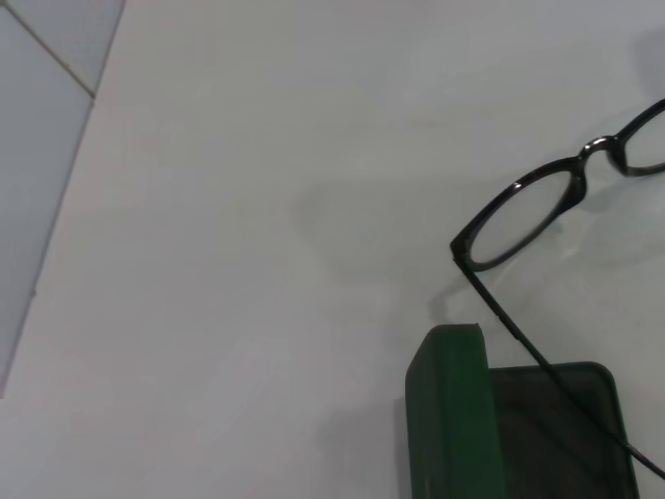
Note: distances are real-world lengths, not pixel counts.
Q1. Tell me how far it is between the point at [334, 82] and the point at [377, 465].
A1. 21.7 cm

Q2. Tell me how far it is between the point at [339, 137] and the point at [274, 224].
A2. 6.1 cm

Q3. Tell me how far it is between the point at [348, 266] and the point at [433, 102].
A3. 10.4 cm

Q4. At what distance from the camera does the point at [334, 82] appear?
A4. 37.3 cm

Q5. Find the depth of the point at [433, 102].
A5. 34.6 cm

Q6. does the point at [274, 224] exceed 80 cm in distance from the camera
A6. nope

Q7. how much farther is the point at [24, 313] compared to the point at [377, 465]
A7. 8.5 cm

